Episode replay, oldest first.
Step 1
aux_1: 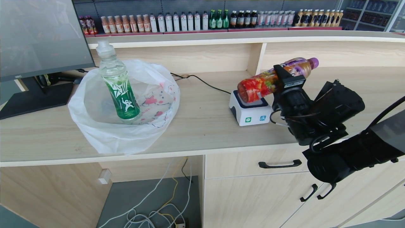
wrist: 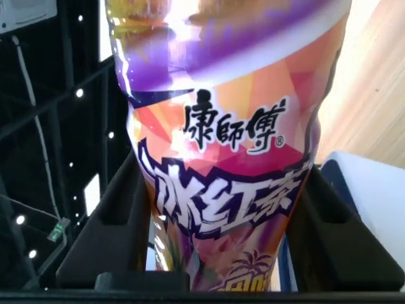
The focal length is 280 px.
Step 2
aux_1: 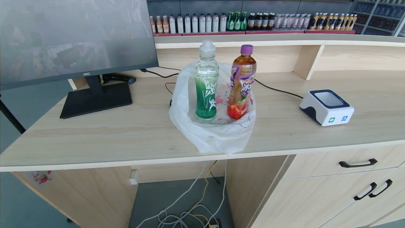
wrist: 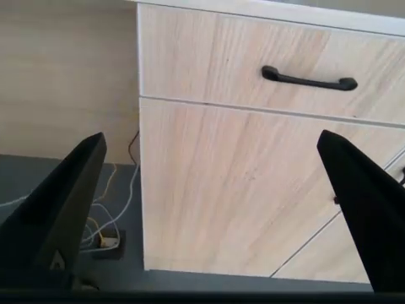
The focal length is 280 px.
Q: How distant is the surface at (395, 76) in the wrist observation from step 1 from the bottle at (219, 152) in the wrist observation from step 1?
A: 0.300 meters
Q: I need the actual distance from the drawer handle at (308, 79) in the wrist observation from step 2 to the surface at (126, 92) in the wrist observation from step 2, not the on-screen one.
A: 0.785 meters
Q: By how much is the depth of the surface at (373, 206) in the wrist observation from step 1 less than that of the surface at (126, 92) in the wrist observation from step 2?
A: 0.896 meters
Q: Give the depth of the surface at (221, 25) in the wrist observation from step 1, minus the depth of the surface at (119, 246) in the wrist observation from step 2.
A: -1.017 meters
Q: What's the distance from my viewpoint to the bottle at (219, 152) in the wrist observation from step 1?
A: 0.070 meters
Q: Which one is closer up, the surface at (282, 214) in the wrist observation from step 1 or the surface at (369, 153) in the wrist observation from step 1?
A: the surface at (282, 214) in the wrist observation from step 1
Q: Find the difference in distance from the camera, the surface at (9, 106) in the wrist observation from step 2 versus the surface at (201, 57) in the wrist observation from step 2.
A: 0.711 meters
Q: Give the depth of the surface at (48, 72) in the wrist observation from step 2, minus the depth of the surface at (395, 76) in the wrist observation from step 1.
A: 0.668 meters
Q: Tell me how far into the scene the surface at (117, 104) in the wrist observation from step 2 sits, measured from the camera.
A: 1.078 meters
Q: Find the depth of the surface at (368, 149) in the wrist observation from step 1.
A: 0.296 meters
